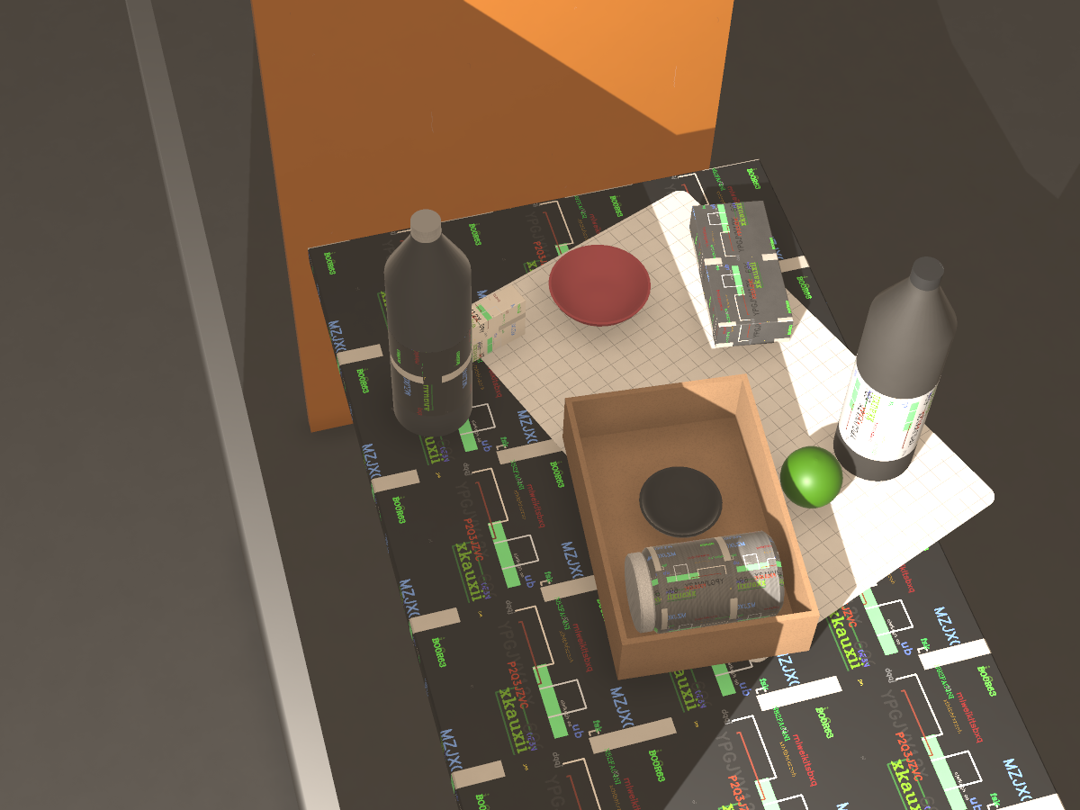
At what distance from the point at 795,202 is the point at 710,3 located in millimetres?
830

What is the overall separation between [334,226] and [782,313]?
2.116 feet

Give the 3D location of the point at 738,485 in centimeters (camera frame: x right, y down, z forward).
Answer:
(21.5, 8.7, 199.8)

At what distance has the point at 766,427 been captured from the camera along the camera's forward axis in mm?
2047

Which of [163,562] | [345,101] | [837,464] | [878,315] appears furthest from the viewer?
[163,562]

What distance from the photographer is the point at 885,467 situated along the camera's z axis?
1987mm

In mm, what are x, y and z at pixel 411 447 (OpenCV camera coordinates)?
(-140, 47, 2020)

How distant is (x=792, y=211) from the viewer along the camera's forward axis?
3.05 m

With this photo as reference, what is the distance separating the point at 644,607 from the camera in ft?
6.00

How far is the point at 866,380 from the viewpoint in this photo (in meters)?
1.89

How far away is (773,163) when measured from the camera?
3107 millimetres

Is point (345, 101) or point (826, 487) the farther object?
point (345, 101)

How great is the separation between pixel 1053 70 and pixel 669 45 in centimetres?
120.5

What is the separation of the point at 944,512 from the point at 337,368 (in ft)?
3.30

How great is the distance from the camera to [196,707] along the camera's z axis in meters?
2.51

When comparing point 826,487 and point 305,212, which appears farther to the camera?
point 305,212

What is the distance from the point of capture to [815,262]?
2.98m
